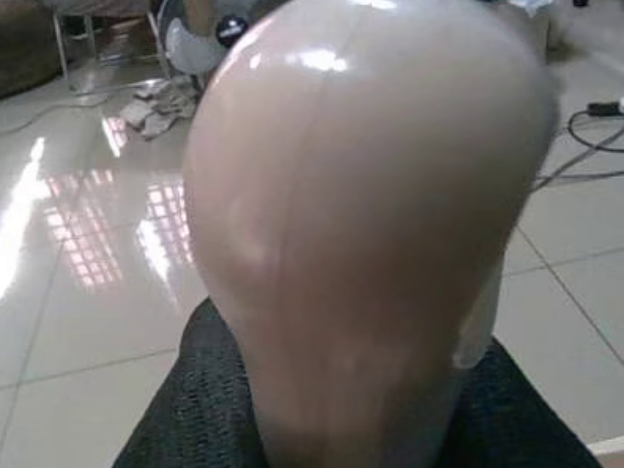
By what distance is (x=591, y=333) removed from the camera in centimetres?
101.1

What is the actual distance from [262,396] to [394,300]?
1.5 cm

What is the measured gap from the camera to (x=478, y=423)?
66 mm

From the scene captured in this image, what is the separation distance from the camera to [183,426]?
0.202 feet

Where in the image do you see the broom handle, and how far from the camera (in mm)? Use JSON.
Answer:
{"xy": [366, 207], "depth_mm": 57}

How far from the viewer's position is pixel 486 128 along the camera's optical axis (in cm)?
5.8

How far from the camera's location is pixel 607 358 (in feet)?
3.177

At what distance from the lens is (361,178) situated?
0.185ft

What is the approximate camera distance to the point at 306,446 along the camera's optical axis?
59 millimetres

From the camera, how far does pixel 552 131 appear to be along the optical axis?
0.066 meters

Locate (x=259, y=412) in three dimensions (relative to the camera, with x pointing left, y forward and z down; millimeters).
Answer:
(5, 61, 17)

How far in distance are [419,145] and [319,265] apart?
1.4cm

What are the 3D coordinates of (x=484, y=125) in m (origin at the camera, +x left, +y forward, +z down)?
(-0.015, 0.058, -0.009)

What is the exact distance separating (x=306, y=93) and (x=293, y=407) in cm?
2.8
